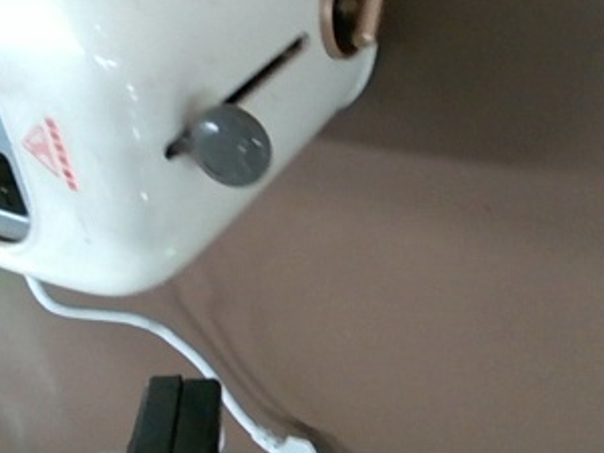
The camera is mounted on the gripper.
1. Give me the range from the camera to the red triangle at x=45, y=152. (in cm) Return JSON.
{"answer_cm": 21.6}
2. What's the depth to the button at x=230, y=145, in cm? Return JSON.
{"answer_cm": 20.5}
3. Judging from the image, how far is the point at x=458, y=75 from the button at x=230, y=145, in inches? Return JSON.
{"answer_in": 6.0}
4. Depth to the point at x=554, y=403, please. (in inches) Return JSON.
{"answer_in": 16.2}
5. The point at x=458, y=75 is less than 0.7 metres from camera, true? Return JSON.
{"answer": true}
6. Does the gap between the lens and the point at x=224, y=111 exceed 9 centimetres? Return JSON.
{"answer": true}
